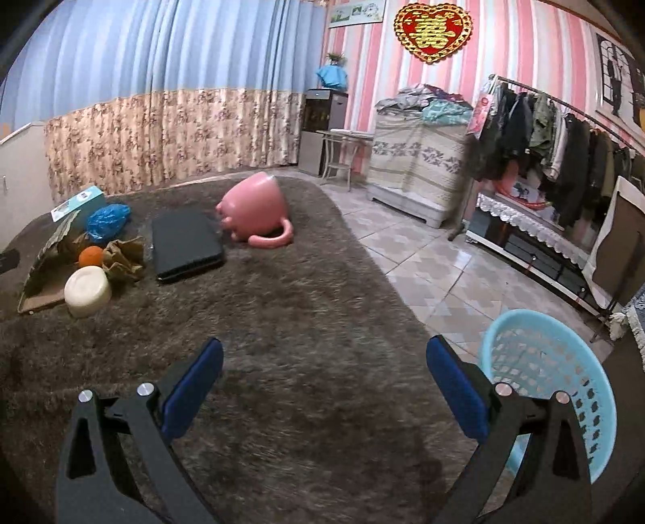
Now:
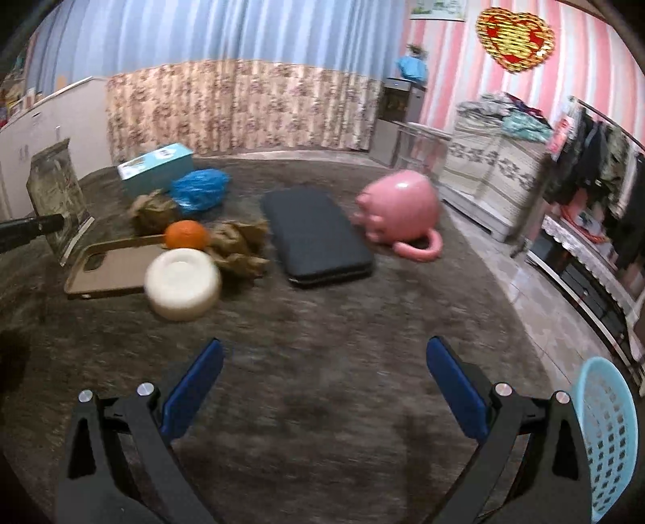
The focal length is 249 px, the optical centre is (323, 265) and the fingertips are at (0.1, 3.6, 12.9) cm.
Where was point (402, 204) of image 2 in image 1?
[247, 202]
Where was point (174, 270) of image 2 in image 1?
[80, 281]
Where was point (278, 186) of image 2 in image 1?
[168, 209]
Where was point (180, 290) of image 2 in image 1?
[82, 294]
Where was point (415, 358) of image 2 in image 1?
[247, 327]
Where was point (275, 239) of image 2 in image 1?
[153, 251]
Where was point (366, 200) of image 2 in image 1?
[221, 205]
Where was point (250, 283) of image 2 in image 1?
[131, 285]
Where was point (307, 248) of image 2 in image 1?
[170, 253]
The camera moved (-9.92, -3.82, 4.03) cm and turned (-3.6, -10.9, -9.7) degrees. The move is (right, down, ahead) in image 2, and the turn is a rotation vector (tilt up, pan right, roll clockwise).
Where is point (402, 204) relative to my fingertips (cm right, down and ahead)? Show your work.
Match in image 1: (247, 202)
Lens distortion: too large to triangulate
Depth ≈ 23.6 cm
Right of the camera ≈ 8.0 cm
Down from the camera ≈ -6.1 cm
From the fingertips = (right, down, depth) − fingertips = (8.0, -6.1, 23.6) − (0.1, 3.6, 12.9) = (7.9, -9.7, 10.7) cm
Is that point where the fingertips would close? no
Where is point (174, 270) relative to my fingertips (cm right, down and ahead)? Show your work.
Match in image 1: (80, 281)
Lens distortion: too large to triangulate
Depth ≈ 16.6 cm
Right of the camera ≈ -11.4 cm
Down from the camera ≈ 0.4 cm
From the fingertips = (right, down, depth) − fingertips = (-11.4, 0.4, 16.6) − (0.1, 3.6, 12.9) = (-11.5, -3.2, 3.7) cm
Is that point where the fingertips would close? no
